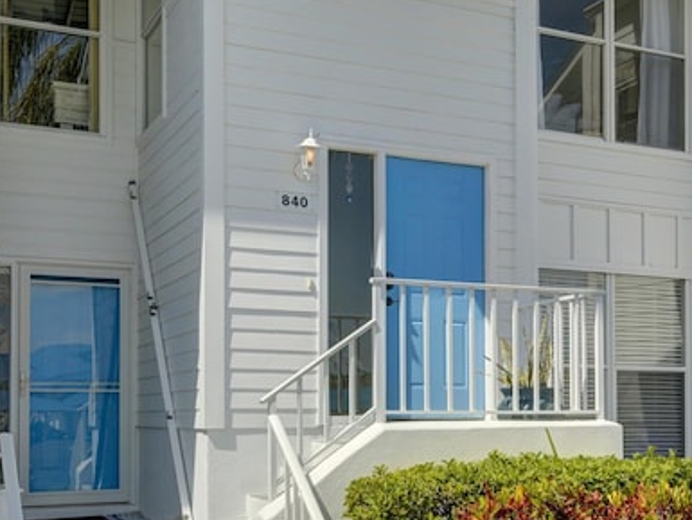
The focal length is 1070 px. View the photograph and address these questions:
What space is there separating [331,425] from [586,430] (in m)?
1.87

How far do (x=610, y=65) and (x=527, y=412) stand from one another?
3.97 metres

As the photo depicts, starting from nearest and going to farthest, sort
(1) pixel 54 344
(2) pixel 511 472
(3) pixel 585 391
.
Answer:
(2) pixel 511 472
(3) pixel 585 391
(1) pixel 54 344

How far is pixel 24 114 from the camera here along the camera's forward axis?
30.0ft

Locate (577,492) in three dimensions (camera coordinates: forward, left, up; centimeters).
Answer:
(537, -118, -118)

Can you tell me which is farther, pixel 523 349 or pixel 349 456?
pixel 523 349

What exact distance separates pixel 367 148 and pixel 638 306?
3.10 m

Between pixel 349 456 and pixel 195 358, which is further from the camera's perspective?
pixel 195 358

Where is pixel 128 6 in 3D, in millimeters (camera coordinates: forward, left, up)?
(9614, 1910, 2231)

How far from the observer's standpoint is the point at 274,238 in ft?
26.3

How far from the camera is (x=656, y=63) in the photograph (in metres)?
10.0

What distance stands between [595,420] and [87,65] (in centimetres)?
532

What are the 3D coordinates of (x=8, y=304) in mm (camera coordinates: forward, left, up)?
(8784, 2716, -365)

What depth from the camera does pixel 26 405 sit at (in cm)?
871

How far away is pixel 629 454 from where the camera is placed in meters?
9.45

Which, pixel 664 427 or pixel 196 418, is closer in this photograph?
pixel 196 418

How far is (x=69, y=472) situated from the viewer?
8.85 m

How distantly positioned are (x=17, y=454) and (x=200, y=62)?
342 cm

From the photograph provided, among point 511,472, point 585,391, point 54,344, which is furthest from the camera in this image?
point 54,344

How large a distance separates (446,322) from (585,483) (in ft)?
5.77

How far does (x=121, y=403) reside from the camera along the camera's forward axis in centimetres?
912

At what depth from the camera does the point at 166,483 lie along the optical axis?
330 inches

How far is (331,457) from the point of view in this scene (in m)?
6.77
